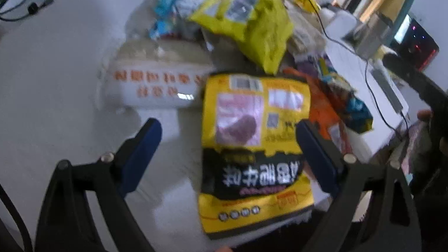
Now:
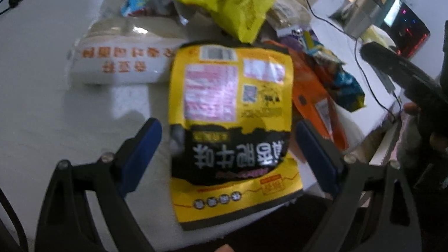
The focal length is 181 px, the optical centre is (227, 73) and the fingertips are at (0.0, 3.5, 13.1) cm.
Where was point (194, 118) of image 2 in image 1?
[224, 142]
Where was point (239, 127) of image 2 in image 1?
[263, 150]
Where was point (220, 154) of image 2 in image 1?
[246, 173]
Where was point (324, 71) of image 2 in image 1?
[337, 98]
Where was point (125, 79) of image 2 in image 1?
[158, 103]
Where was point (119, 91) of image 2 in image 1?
[150, 113]
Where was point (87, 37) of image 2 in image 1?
[117, 59]
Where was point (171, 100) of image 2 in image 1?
[204, 126]
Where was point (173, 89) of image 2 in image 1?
[206, 115]
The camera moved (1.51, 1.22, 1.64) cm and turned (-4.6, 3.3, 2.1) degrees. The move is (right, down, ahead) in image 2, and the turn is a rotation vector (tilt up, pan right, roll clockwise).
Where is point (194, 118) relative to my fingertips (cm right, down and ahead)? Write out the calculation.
Match in image 1: (224, 142)
Lens distortion: too large to triangulate
Depth by eye ≈ 12.1 cm
Right of the camera ≈ -2.3 cm
Down from the camera ≈ 3.2 cm
From the fingertips = (right, down, depth) - fingertips = (-2.3, 3.2, 12.1) - (0.0, 3.5, 13.1) = (-2.3, -0.3, -1.0) cm
Is that point where the fingertips would close? maybe
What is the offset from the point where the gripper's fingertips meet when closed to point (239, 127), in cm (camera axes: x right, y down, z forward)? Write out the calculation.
Match in image 1: (263, 150)
Lens distortion: too large to triangulate
Depth by eye ≈ 12.9 cm
Right of the camera ≈ 0.9 cm
Down from the camera ≈ 4.0 cm
From the fingertips = (right, down, depth) - fingertips = (0.9, 4.0, 12.9) - (0.0, 3.5, 13.1) = (0.9, 0.5, -0.2) cm
Is that point where the fingertips would close? yes
